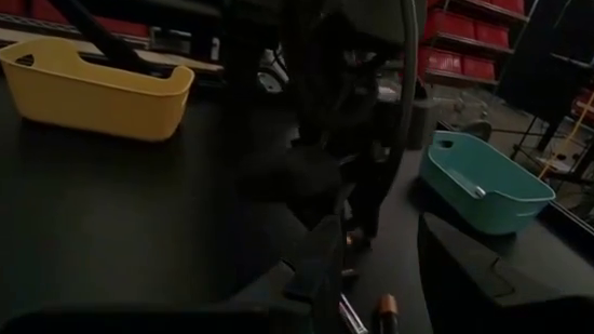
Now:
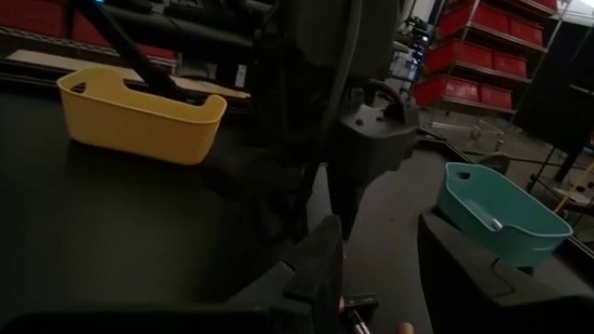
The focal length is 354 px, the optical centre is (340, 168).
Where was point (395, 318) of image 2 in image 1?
[377, 290]
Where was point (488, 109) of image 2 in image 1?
[471, 81]
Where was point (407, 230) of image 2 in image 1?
[389, 201]
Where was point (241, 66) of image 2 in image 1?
[215, 39]
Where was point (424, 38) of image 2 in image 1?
hidden
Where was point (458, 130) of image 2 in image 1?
[442, 103]
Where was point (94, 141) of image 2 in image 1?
[48, 118]
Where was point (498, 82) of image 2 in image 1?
[481, 53]
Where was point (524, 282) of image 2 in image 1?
on the gripper
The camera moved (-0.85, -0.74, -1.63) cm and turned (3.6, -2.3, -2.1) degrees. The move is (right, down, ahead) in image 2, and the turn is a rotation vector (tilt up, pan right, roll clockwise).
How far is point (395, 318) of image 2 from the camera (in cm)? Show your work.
Match in image 1: (377, 290)
Lens distortion: small
Corrected for the turn = (377, 290) rotated by (-3.6, 2.3, 2.1) degrees = (387, 318)
Parallax in x = 387 − 395 = -8 px, too small to triangulate
Depth by eye ≈ 29.0 cm
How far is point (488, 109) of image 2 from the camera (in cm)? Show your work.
Match in image 1: (471, 81)
Lens distortion: small
Corrected for the turn = (471, 81) rotated by (-3.6, 2.3, 2.1) degrees = (488, 108)
Parallax in y = 108 − 109 = -1 px, too small to triangulate
Depth by eye ≈ 365.2 cm
